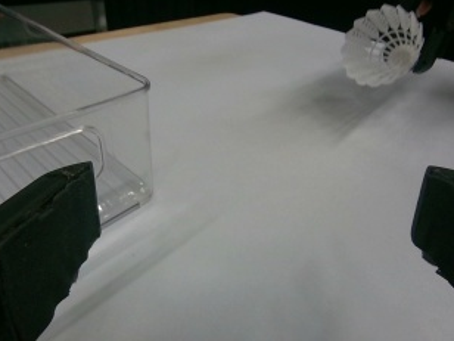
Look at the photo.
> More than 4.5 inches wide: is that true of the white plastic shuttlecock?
nope
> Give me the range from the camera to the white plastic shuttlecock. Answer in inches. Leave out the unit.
10.7
